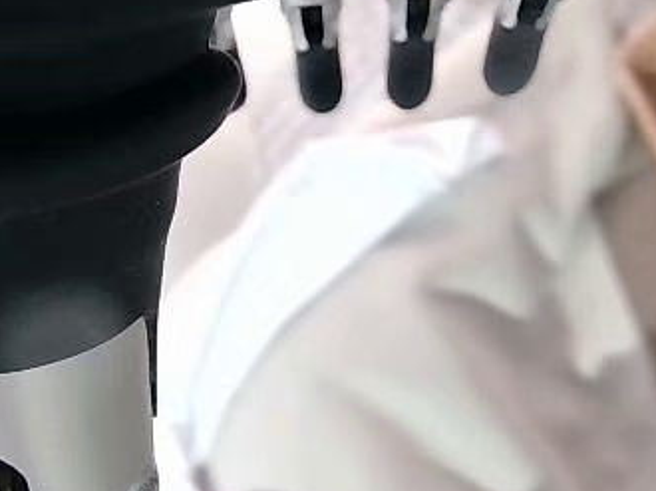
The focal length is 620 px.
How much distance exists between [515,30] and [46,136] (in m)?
0.136

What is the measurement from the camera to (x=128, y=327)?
6.4 centimetres

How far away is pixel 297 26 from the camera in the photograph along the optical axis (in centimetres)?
14.5

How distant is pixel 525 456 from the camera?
356 mm

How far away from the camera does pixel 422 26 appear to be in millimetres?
149

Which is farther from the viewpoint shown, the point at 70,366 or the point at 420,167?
the point at 420,167

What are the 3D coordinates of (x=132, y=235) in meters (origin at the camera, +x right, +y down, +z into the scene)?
(-0.019, -0.001, 0.059)

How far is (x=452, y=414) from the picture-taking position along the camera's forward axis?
356 millimetres

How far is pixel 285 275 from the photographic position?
16.13 inches

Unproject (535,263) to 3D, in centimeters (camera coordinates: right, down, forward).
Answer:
(14.1, 1.3, 42.6)

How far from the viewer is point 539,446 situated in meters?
0.364

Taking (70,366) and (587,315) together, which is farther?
(587,315)

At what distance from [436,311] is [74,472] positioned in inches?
13.07

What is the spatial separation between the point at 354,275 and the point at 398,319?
1.59 inches

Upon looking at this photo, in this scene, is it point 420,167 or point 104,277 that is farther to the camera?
point 420,167

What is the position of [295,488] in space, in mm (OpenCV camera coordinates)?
(-18, 137, 348)

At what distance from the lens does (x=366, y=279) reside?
0.393m

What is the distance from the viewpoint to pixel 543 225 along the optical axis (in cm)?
43.4

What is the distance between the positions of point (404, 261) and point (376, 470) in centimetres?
12.9

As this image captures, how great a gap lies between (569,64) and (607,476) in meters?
0.300

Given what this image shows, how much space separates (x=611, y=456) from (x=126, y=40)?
0.408 meters
